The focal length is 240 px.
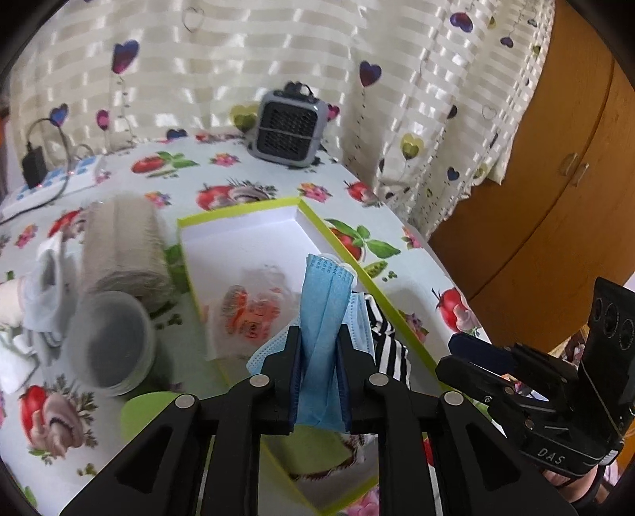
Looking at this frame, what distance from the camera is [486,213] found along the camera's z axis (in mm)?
753

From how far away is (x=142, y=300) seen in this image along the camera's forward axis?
0.501ft

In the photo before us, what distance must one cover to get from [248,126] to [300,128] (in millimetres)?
176

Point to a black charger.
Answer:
[33, 167]

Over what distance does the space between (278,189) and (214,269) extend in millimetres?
184

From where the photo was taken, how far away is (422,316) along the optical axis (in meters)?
0.266

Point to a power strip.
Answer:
(59, 184)

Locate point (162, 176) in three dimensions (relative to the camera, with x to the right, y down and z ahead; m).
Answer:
(-0.244, -0.147, 0.310)

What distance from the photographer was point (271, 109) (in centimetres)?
33.5

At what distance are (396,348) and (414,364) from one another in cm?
5.8

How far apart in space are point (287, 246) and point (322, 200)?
0.423 feet

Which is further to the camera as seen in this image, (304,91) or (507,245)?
(507,245)

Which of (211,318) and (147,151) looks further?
(147,151)

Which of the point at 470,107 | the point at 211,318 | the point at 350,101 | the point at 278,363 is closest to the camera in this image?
the point at 278,363

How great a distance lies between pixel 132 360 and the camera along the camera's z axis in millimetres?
106

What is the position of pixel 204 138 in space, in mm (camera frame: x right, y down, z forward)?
(-237, -277, 425)

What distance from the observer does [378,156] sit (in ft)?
1.686

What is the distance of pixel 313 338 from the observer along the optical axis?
10.4 cm

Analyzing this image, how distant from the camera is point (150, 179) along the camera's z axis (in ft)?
0.982
